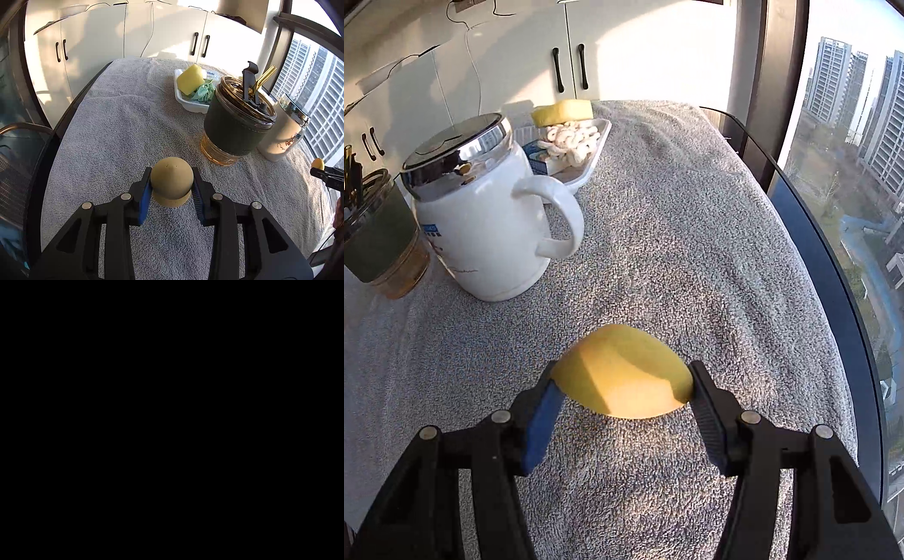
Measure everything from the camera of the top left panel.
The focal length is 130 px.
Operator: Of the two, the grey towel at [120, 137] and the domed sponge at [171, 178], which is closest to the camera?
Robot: domed sponge
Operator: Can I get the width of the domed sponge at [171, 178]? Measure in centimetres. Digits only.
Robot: 3
